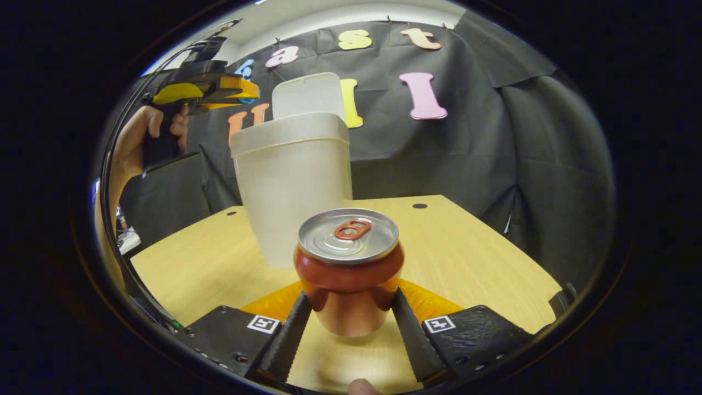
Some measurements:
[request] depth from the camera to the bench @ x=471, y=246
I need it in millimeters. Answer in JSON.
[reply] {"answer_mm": 309}
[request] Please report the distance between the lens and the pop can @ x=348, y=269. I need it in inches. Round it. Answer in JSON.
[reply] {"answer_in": 3}
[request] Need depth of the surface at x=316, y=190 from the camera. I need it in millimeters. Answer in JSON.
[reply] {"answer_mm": 266}
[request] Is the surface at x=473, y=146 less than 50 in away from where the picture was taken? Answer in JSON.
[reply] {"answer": true}
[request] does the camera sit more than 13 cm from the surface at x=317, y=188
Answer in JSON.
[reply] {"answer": true}
